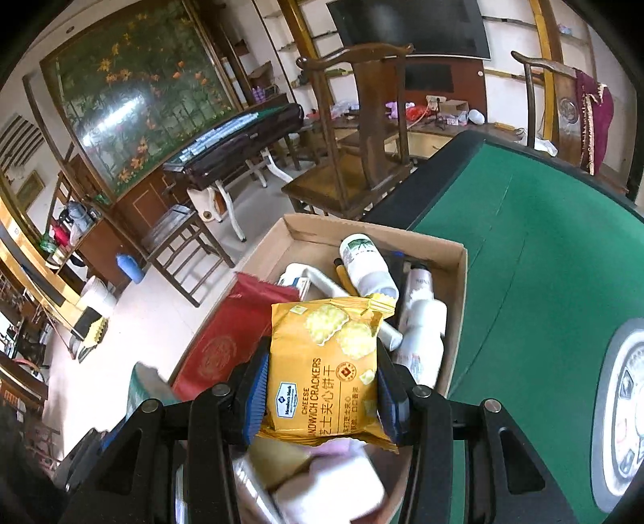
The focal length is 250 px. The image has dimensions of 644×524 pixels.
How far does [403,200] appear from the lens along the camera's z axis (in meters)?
0.317

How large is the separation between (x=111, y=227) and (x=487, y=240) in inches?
109.25

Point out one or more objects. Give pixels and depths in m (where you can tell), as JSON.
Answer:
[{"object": "yellow cheese cracker pack", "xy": [324, 365], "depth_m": 0.098}, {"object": "big red foil bag", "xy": [230, 347], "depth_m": 0.178}, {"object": "green-felt bench", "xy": [523, 226], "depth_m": 0.229}, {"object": "box", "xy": [457, 290], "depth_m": 0.180}, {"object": "green label", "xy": [362, 262], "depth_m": 0.203}, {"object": "round panel", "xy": [624, 411]}]

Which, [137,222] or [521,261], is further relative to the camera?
[137,222]

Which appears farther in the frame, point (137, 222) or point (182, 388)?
point (137, 222)

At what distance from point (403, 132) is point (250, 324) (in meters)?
0.919

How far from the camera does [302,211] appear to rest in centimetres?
111.4

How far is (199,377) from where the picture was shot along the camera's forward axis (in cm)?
16.7

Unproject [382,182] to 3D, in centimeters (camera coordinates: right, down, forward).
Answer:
(24.7, -36.6, 86.9)

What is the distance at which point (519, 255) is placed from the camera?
209mm

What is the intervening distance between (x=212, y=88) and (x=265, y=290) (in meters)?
3.123

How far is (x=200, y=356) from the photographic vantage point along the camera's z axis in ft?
0.591

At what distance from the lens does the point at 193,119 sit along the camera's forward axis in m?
2.093

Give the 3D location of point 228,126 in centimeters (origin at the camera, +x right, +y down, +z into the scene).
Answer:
(-61.2, -104.3, 138.9)

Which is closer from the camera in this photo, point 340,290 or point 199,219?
point 340,290

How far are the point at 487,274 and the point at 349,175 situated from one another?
836 millimetres

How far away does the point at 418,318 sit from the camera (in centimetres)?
16.0

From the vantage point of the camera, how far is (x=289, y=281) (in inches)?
9.19
